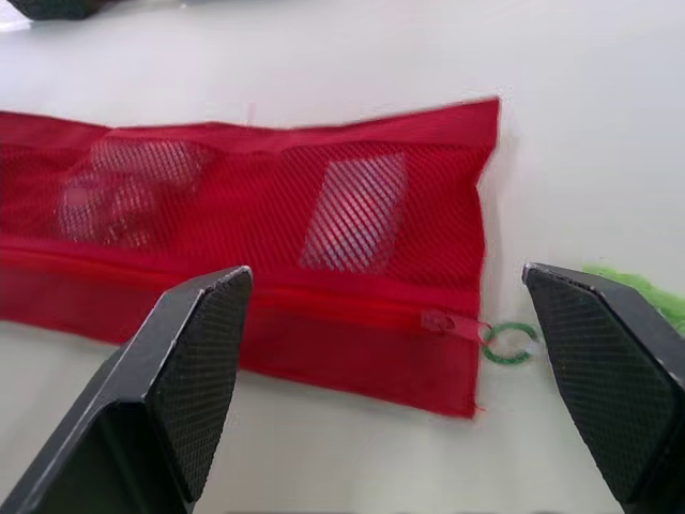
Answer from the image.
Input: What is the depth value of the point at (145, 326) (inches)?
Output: 2.6 inches.
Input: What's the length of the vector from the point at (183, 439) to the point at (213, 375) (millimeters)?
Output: 13 millimeters.
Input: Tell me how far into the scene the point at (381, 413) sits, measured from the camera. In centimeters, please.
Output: 16.0 centimeters.
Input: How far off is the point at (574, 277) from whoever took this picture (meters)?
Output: 0.083 meters.
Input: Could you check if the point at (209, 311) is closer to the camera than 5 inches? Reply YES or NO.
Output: YES.
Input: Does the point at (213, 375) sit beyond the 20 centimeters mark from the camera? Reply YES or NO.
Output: NO.
